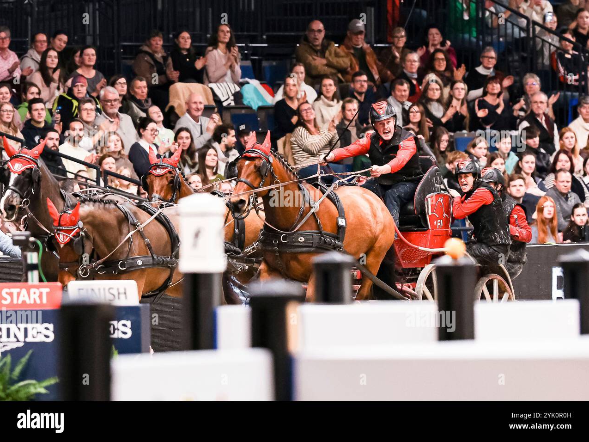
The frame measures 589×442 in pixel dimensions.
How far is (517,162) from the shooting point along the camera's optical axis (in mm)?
13110

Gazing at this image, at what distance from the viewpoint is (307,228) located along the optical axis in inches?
298

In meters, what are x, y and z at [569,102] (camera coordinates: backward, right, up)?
(-14.89, 4.40, 1.89)

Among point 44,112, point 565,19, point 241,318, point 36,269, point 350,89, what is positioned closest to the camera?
point 241,318

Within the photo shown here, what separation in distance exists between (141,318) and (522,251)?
681 centimetres

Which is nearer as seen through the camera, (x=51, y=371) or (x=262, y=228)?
(x=51, y=371)

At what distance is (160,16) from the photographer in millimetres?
14484

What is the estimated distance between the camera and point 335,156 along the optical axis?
811cm

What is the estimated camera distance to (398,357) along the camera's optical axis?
1.53m

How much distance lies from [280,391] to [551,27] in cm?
1525

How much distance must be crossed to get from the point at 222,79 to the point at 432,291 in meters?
6.06

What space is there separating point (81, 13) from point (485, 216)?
25.5 ft

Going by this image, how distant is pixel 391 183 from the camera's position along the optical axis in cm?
855

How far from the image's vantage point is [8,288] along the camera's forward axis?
3.06m

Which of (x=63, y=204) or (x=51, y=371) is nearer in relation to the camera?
(x=51, y=371)

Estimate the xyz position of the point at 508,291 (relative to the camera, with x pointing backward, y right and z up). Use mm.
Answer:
(-8055, 1854, -613)

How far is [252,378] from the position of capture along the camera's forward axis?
4.96ft

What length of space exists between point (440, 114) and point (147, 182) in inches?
240

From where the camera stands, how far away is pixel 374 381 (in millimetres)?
1550

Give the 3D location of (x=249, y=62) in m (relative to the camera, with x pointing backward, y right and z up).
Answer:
(-13.80, -0.66, 2.35)

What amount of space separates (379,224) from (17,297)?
5.31 metres

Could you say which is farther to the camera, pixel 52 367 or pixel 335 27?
pixel 335 27

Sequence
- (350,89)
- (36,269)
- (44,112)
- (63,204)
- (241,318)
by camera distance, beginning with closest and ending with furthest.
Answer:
(241,318), (36,269), (63,204), (44,112), (350,89)
